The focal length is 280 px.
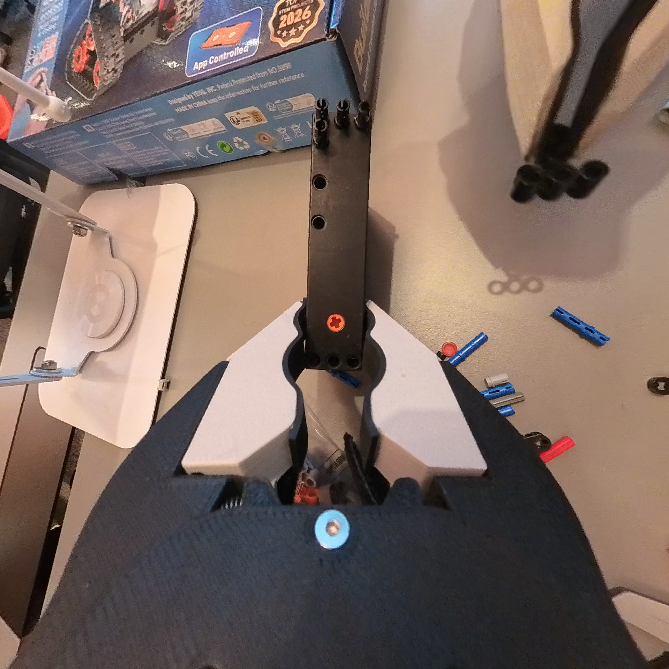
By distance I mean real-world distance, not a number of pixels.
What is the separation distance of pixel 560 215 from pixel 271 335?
0.506ft

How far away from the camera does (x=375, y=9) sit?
172mm

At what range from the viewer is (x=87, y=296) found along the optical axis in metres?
0.259

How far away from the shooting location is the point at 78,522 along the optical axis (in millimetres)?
245

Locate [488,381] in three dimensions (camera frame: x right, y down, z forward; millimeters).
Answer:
(77, 23, 140)

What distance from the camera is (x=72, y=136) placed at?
226mm

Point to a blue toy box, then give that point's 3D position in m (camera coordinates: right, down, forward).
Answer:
[174,83], at (-0.098, -0.152, 0.171)

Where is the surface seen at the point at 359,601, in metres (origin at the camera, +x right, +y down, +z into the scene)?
(0.004, 0.039, 0.041)

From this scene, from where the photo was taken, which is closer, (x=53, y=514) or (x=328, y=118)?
(x=328, y=118)

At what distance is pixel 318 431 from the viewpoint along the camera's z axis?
0.573ft

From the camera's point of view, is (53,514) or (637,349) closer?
(637,349)

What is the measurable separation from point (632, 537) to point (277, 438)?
16.0cm

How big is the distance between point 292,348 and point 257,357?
0.013 m

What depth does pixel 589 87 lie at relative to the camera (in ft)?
0.256

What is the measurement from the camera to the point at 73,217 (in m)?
0.246

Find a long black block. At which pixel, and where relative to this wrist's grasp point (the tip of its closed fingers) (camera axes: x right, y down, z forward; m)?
(338, 231), offset (0.002, -0.027, -0.037)

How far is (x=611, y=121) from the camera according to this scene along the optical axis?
8.2cm

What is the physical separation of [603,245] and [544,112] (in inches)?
3.42

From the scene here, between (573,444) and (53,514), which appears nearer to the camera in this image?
(573,444)
